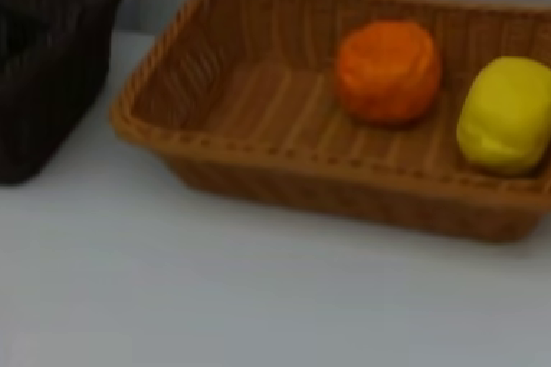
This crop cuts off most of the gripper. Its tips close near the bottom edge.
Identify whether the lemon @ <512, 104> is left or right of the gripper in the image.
right
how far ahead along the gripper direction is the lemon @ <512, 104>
39.5 centimeters
